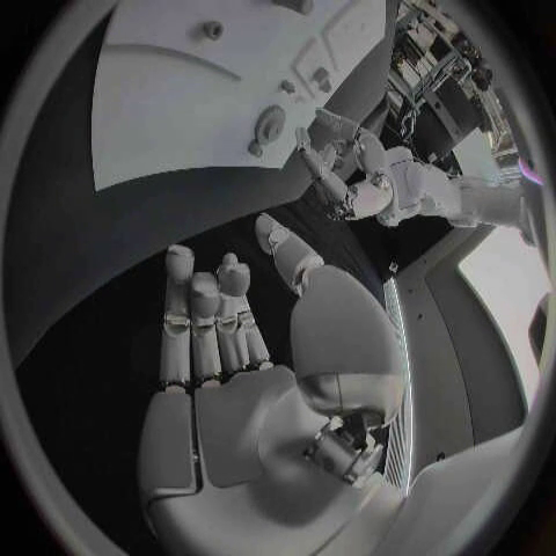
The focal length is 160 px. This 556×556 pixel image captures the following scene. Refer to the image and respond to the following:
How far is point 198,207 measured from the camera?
0.260 m

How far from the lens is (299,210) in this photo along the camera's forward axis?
198.8cm

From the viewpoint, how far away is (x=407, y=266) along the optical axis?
379.8 cm

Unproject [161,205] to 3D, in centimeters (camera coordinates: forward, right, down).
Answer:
(18.2, -16.1, -8.2)

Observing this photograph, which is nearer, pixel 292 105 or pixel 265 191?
pixel 292 105

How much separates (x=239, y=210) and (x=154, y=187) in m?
0.269

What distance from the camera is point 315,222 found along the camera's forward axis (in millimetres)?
2230

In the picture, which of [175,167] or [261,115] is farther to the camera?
[261,115]

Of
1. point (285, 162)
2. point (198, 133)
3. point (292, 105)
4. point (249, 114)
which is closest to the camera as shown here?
point (198, 133)

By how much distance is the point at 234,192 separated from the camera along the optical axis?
0.320 meters

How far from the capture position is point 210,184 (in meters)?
0.238

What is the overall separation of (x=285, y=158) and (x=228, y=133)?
216mm

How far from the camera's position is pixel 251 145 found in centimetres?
22.2

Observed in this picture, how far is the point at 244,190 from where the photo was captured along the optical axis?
34.8 cm

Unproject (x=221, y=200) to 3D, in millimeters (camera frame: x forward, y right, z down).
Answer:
(305, -109, -129)

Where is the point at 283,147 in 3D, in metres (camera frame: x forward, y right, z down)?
(0.307, 0.022, -0.234)

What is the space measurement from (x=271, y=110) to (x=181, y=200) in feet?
0.583

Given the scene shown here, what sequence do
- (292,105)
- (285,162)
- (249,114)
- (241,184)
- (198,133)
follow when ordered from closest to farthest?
(198,133) → (249,114) → (292,105) → (241,184) → (285,162)

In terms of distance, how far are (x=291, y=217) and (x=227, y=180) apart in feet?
5.284

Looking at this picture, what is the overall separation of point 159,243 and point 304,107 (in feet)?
1.121

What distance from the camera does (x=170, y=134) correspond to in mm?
116

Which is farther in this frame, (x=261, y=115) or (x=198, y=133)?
(x=261, y=115)

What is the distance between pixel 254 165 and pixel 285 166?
0.158 metres
